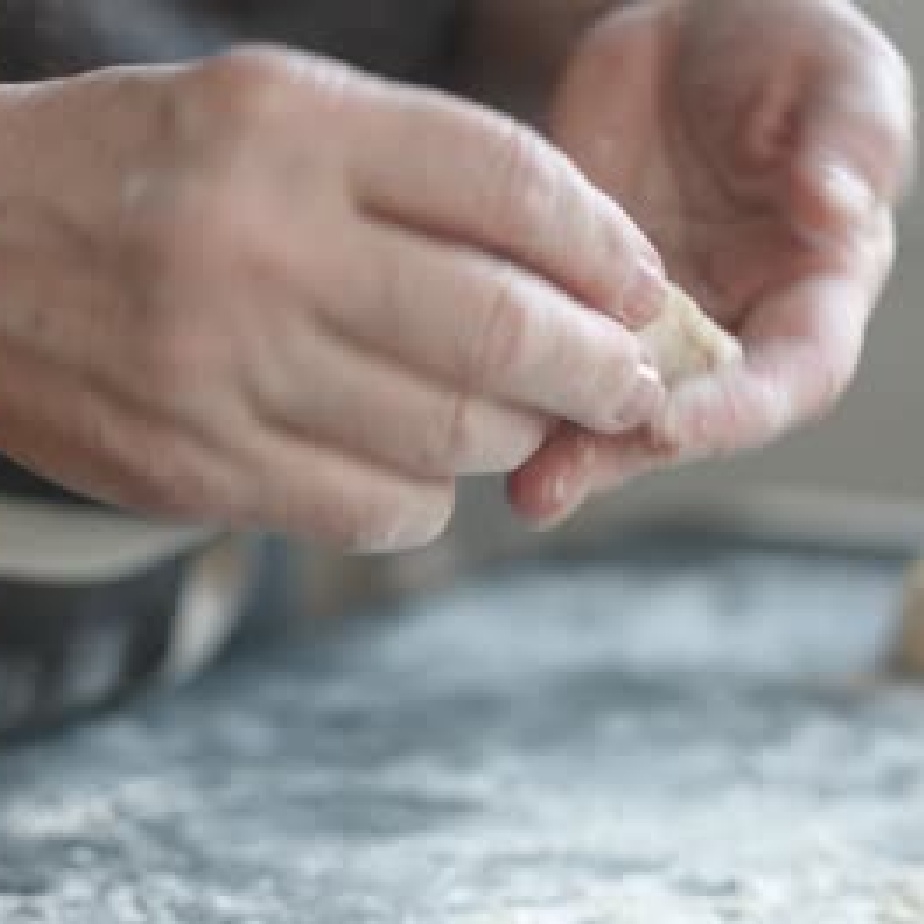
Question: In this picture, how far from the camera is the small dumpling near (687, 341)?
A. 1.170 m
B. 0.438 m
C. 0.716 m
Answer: C

